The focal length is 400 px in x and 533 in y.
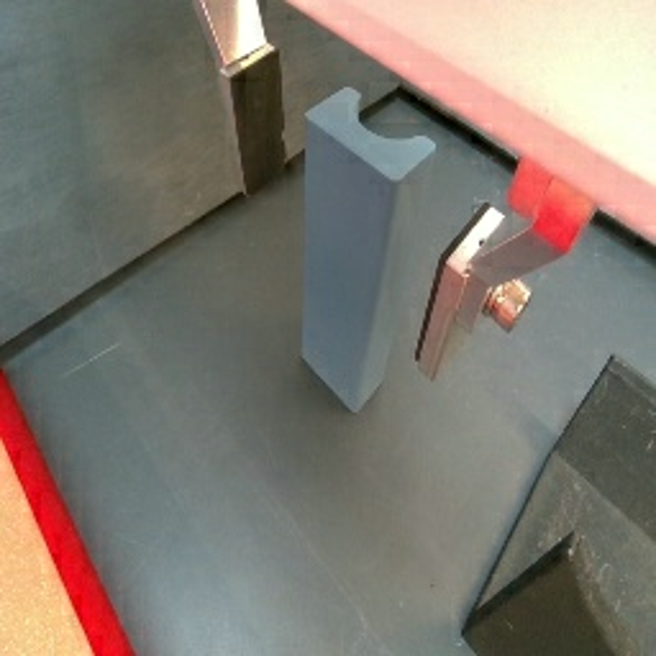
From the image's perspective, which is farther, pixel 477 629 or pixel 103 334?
pixel 103 334

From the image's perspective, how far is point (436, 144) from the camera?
1.012ft

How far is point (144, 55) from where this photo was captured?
22.2 centimetres

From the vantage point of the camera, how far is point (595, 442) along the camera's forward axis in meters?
0.173

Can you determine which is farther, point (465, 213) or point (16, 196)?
point (465, 213)

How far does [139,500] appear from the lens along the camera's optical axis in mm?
167

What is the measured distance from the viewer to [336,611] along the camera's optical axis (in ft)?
0.496

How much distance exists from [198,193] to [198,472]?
12.9 centimetres

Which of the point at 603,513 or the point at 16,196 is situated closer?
the point at 603,513

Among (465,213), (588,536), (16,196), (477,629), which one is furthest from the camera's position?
(465,213)

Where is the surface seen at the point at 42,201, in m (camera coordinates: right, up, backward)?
(-0.139, 0.048, -0.198)

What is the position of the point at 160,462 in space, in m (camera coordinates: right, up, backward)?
(-0.071, -0.045, -0.175)

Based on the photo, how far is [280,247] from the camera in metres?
0.245

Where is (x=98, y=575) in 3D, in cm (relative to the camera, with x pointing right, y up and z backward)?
(-8.5, -7.2, -15.3)

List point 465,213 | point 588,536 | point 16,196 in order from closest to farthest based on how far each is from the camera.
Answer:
point 588,536 → point 16,196 → point 465,213

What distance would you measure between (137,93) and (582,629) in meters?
0.258

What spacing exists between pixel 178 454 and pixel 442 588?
11.9 centimetres

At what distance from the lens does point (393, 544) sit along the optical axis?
164 mm

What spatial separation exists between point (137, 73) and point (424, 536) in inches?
9.11

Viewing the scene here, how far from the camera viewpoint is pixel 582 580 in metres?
0.093

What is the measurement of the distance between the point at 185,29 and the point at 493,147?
222 millimetres

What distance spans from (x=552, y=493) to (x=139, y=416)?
186mm

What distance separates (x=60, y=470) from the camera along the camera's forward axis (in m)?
0.171
